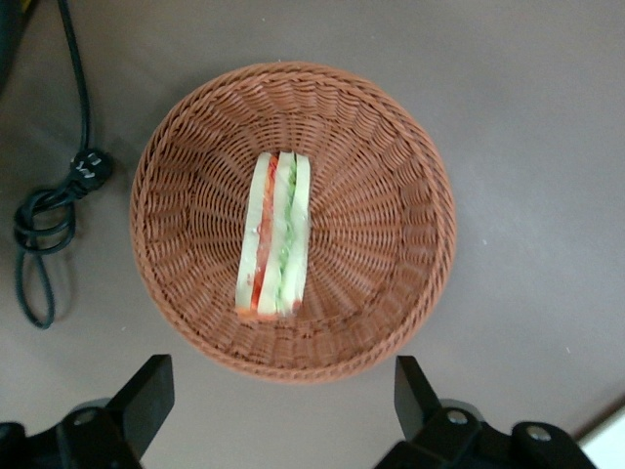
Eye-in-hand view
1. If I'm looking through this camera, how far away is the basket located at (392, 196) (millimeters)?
367
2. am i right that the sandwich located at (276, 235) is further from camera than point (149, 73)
No
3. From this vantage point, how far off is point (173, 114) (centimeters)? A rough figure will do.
33
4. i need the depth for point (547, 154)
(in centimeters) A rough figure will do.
36
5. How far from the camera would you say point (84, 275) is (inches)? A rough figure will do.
17
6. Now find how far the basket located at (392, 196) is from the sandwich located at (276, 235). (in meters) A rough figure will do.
0.13
